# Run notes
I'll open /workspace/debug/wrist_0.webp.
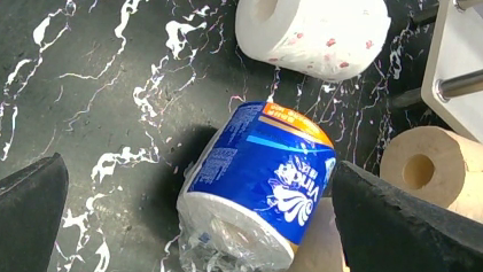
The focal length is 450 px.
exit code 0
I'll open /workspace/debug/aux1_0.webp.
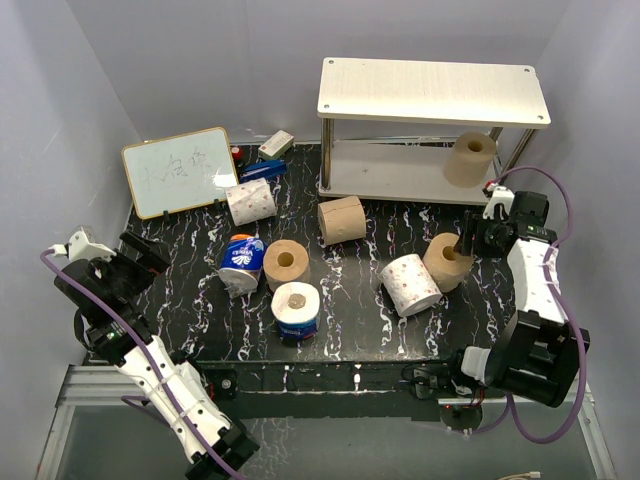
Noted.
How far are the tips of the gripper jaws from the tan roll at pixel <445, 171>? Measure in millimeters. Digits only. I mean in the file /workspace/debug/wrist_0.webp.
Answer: 425
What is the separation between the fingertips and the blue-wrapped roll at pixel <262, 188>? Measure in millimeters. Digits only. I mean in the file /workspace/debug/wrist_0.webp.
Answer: 196
